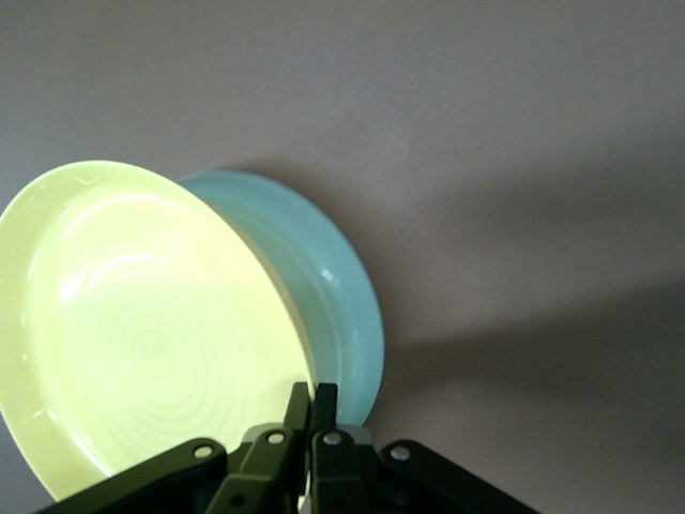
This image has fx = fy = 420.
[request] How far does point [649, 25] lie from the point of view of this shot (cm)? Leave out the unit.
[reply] 16
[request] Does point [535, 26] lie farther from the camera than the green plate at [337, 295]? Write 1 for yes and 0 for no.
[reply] 0
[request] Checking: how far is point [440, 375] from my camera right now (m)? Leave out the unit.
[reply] 0.21
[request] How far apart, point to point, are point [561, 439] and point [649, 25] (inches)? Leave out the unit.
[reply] 7
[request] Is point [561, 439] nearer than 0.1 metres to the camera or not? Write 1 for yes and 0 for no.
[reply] 0
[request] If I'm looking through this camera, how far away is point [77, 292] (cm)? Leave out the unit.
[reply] 19
